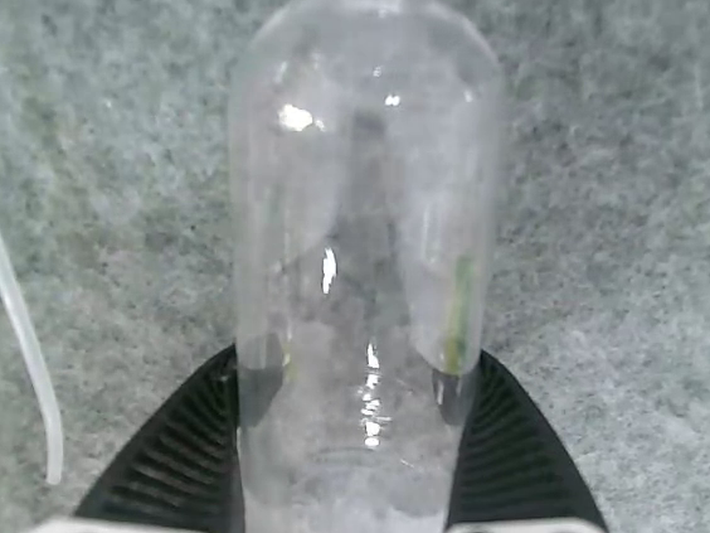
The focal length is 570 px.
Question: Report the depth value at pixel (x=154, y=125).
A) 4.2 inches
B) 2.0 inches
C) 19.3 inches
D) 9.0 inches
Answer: A

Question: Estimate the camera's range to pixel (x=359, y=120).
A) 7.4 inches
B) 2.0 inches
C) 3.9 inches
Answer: C

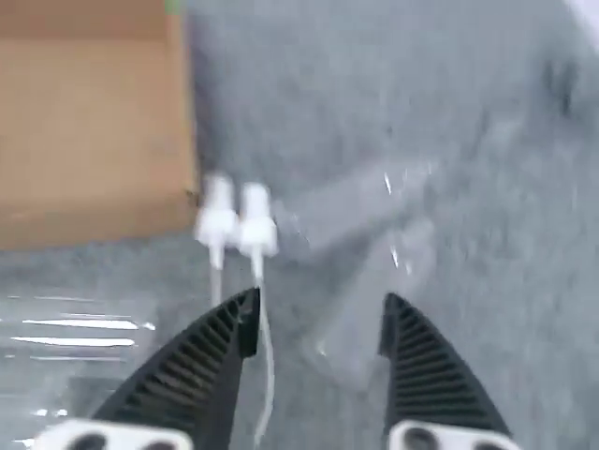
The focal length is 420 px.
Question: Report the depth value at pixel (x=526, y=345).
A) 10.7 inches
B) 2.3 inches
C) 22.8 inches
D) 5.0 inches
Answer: A

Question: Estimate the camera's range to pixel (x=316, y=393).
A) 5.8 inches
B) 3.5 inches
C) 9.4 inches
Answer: C

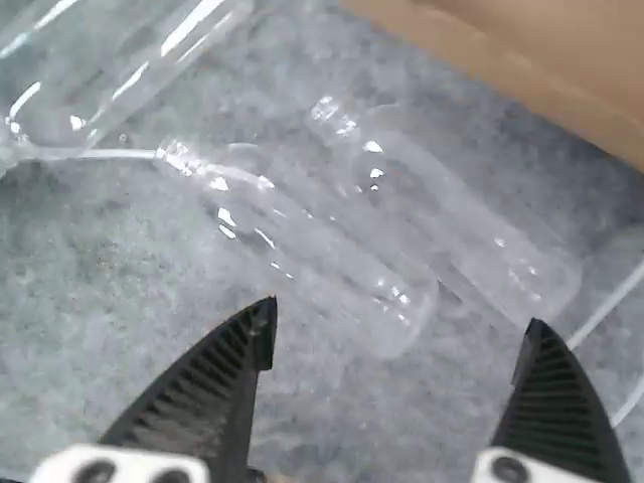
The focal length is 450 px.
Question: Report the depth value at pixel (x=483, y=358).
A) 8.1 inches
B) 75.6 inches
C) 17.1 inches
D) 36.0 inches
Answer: A

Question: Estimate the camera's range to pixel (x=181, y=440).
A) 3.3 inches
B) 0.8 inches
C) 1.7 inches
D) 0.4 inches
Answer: A

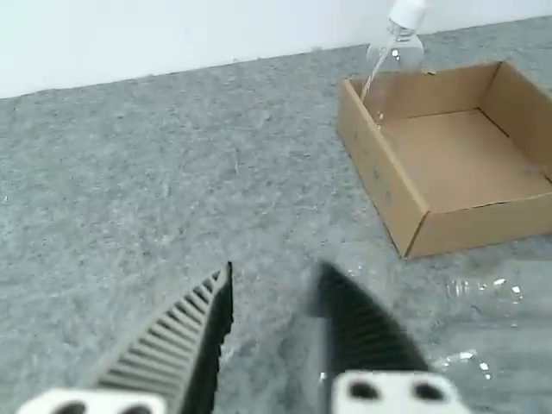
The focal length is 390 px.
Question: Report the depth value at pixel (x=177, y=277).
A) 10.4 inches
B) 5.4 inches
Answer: A

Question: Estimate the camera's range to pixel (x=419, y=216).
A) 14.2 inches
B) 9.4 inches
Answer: B

